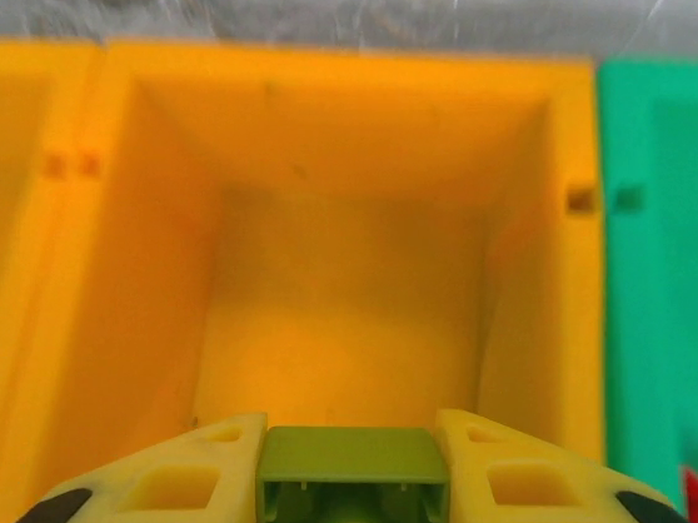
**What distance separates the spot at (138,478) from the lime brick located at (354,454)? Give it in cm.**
3.2 centimetres

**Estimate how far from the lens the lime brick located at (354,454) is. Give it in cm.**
7.8 centimetres

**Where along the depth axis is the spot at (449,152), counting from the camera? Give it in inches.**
5.4 inches

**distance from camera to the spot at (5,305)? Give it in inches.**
4.2 inches

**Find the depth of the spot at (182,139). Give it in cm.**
14.3 centimetres

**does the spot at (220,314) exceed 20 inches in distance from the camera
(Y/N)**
N

